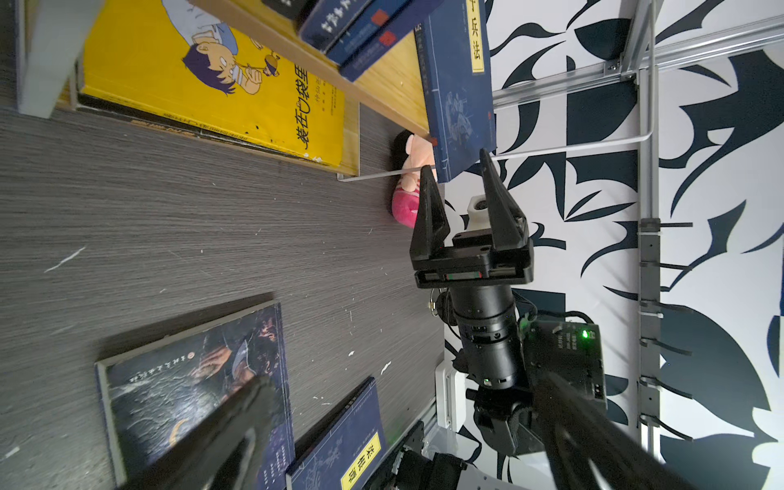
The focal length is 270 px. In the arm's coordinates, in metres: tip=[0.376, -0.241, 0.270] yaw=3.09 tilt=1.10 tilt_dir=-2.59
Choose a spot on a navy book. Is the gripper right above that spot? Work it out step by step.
Navy book: at (453, 50)
Where the gripper would land: (137, 312)
Offset right in the picture: about 0.124 m
Offset up in the picture: about 0.200 m
Picture right, in the arm's axes = (cos(yaw), sin(yaw)) = (cos(3.09), sin(3.09)) = (-0.999, 0.052)
Picture up, in the arm's axes = (-sin(yaw), cos(yaw)) = (-0.052, -0.999)
Move = offset right * picture right + offset up * picture up = 0.124 * (-0.999, 0.052) + 0.200 * (-0.052, -0.999) = (-0.134, -0.193) m
Goal = tip + move = (0.376, -0.241) + (-0.134, -0.193) = (0.242, -0.434) m
Distance to move = sqrt((-0.134)^2 + (-0.193)^2) = 0.235 m
Lined up (within 0.02 m)? 0.235 >= 0.02, so no
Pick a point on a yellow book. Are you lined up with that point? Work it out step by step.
Yellow book: at (167, 62)
Where the gripper would land: (137, 312)
Offset right in the picture: about -0.011 m, after correcting for the viewing angle (in raw pixels, the point is right of the landing spot)
Offset up in the picture: about 0.169 m
Picture right, in the arm's axes = (cos(yaw), sin(yaw)) = (cos(3.09), sin(3.09)) = (-0.999, 0.052)
Picture up, in the arm's axes = (-sin(yaw), cos(yaw)) = (-0.052, -0.999)
Move = offset right * picture right + offset up * picture up = -0.011 * (-0.999, 0.052) + 0.169 * (-0.052, -0.999) = (0.002, -0.169) m
Goal = tip + move = (0.376, -0.241) + (0.002, -0.169) = (0.378, -0.410) m
Distance to move = sqrt(0.002^2 + (-0.169)^2) = 0.169 m
Lined up (within 0.02 m)? 0.169 >= 0.02, so no
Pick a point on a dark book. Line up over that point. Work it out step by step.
Dark book: at (164, 383)
Where the gripper would land: (137, 312)
Offset right in the picture: about 0.015 m
Offset up in the picture: about -0.055 m
Picture right, in the arm's axes = (cos(yaw), sin(yaw)) = (cos(3.09), sin(3.09)) = (-0.999, 0.052)
Picture up, in the arm's axes = (-sin(yaw), cos(yaw)) = (-0.052, -0.999)
Move = offset right * picture right + offset up * picture up = 0.015 * (-0.999, 0.052) + (-0.055) * (-0.052, -0.999) = (-0.012, 0.056) m
Goal = tip + move = (0.376, -0.241) + (-0.012, 0.056) = (0.364, -0.185) m
Distance to move = sqrt((-0.012)^2 + 0.056^2) = 0.057 m
Lined up before moving (within 0.02 m)? 0.057 >= 0.02, so no
